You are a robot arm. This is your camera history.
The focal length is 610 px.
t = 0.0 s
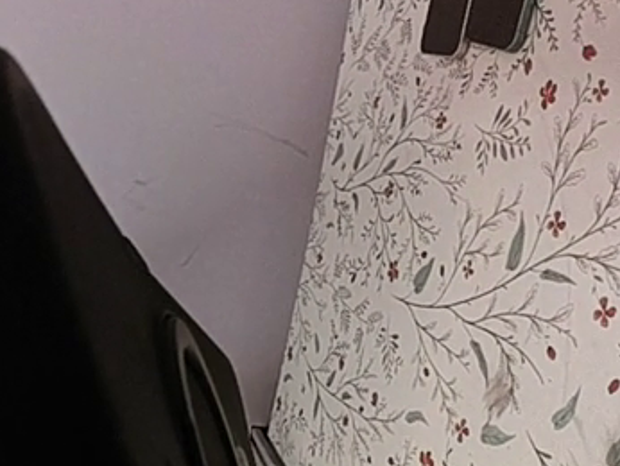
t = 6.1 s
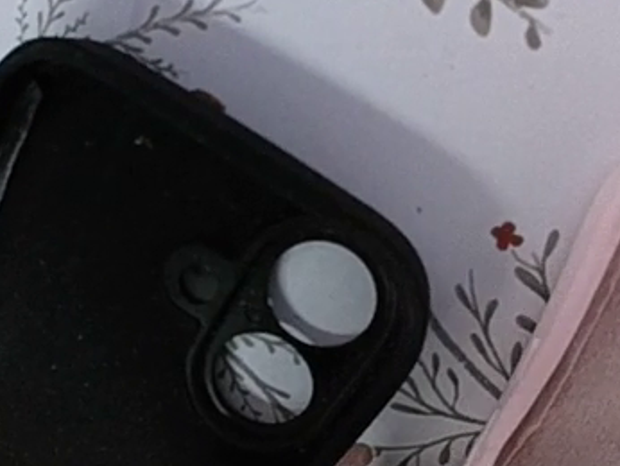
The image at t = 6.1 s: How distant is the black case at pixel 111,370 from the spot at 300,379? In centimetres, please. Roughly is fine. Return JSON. {"value_cm": 3}
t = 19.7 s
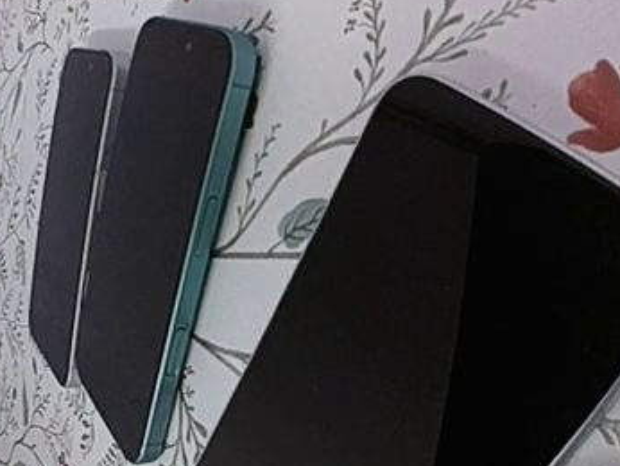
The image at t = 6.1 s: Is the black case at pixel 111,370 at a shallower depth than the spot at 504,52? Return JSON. {"value": false}
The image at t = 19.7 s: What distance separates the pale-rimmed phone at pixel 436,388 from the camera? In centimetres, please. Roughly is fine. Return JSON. {"value_cm": 11}
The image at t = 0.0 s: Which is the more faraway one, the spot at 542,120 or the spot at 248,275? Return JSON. {"value": "spot at 248,275"}
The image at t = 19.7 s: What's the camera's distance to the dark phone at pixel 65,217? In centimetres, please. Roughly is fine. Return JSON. {"value_cm": 25}
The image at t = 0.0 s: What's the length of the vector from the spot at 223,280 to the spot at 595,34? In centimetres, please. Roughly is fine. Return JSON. {"value_cm": 55}
